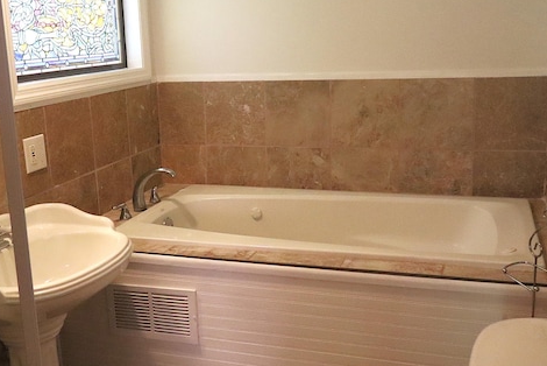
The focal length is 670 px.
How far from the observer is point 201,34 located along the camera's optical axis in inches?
124

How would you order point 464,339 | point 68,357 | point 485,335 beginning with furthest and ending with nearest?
point 68,357
point 464,339
point 485,335

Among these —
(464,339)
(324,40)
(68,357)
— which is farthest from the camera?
(324,40)

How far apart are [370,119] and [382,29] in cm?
39

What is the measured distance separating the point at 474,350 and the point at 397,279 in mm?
660

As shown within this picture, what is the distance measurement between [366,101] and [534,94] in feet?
2.27

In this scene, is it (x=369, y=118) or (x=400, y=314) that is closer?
(x=400, y=314)

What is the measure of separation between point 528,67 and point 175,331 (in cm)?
178

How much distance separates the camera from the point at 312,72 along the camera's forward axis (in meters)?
3.04

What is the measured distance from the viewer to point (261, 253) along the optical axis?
2.32m

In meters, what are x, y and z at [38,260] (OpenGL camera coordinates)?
(-0.72, -0.24, -2.03)

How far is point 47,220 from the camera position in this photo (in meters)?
2.21

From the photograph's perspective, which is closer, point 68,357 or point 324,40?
point 68,357

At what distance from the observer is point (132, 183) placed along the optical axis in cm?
304

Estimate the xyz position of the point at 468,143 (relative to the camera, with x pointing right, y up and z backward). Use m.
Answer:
(0.84, 0.17, -2.92)

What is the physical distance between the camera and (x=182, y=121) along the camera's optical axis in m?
3.26

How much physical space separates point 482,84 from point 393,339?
48.9 inches

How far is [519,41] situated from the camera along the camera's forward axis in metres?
2.79

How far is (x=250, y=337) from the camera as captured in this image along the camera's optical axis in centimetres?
231

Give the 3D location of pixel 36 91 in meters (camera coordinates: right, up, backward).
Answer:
(-0.85, 0.33, -2.35)

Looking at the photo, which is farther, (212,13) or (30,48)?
(212,13)

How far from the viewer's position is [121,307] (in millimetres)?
2414

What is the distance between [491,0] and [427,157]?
70 cm
